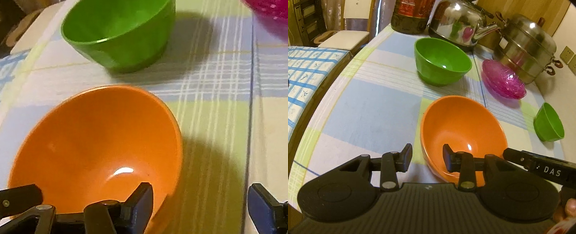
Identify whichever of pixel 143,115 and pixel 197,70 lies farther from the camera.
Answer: pixel 197,70
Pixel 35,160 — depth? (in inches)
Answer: 9.9 inches
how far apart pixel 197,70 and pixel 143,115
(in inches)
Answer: 5.8 inches
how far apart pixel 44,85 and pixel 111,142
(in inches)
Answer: 9.7 inches
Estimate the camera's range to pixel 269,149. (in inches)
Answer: 9.6 inches
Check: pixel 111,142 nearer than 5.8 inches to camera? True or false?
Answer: false
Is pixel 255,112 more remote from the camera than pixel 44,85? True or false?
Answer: false
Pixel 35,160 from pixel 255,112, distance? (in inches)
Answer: 8.3 inches
